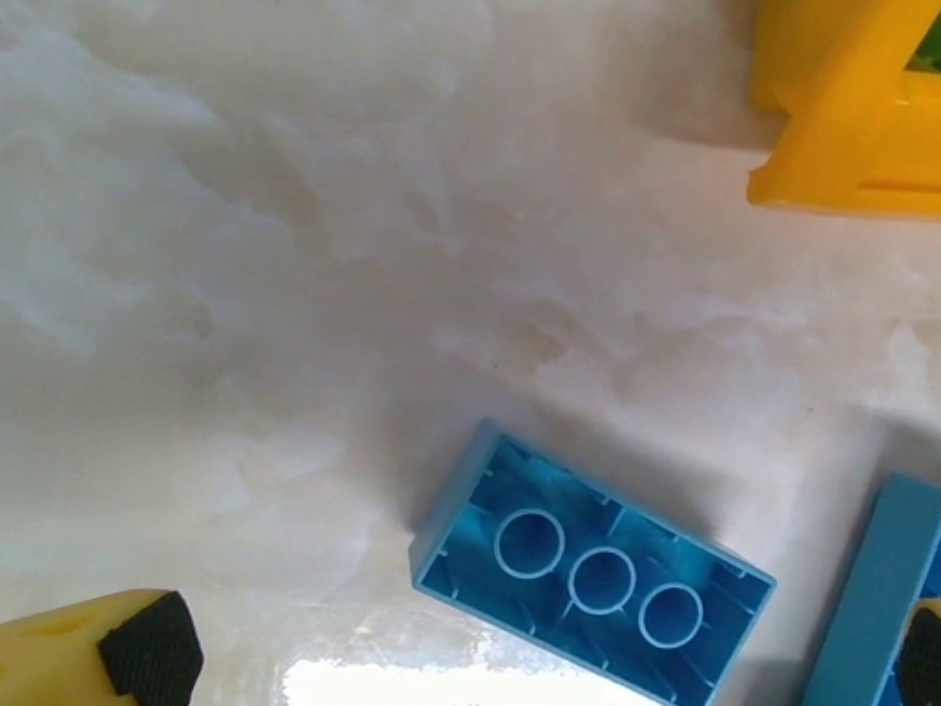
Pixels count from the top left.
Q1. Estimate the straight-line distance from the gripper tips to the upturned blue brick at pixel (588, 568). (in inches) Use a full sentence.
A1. Measured at the fingertips, my distance to the upturned blue brick at pixel (588, 568) is 1.9in.

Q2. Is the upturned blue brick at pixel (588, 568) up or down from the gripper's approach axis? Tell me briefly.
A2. Shift down.

